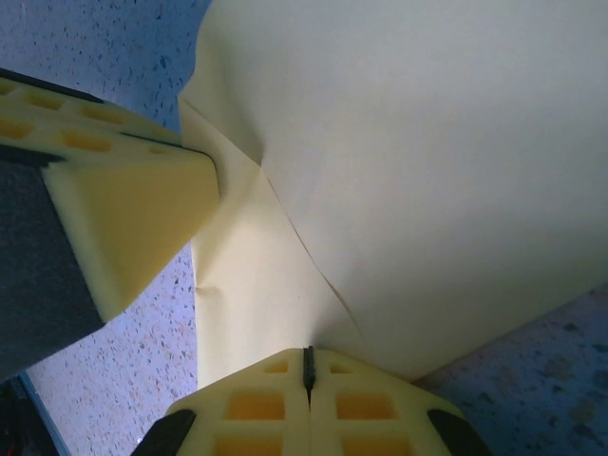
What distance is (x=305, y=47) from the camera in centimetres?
8.7

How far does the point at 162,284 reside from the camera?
14.8cm

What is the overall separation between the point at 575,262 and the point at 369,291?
38 millimetres

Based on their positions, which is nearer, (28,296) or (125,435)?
(28,296)

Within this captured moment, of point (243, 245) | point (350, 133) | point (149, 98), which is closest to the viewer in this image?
point (350, 133)

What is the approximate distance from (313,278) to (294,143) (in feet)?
0.110

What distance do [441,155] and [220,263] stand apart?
0.072m

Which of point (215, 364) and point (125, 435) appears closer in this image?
point (215, 364)

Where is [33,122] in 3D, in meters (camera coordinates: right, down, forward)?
(-0.053, -0.022, 0.072)

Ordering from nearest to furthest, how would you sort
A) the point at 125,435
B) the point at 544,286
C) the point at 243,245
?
the point at 544,286
the point at 243,245
the point at 125,435

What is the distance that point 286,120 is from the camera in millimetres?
92

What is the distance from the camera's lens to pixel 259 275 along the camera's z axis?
10.4 centimetres

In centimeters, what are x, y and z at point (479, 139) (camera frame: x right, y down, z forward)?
(3.1, -1.6, 6.5)

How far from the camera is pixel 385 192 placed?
77mm

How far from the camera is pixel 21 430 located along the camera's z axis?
0.324m

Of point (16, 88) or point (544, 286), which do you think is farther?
point (16, 88)

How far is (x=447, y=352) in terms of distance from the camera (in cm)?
7.3

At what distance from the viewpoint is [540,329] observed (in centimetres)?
6.2

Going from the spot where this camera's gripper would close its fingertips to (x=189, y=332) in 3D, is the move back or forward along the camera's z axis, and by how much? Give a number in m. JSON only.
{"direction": "forward", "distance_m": 0.045}

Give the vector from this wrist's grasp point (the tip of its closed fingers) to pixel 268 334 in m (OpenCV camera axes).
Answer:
(-0.012, -0.006, 0.011)

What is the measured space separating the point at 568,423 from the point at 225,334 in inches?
3.49

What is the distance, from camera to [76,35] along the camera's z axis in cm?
18.7

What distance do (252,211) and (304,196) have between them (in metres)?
0.019

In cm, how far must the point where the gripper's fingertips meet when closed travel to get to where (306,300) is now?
1.7

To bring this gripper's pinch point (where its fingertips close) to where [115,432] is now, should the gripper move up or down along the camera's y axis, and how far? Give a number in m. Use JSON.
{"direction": "down", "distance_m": 0.075}

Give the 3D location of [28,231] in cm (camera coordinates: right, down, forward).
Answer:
(-4.7, 0.0, 6.2)

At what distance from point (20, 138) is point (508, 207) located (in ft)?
0.297
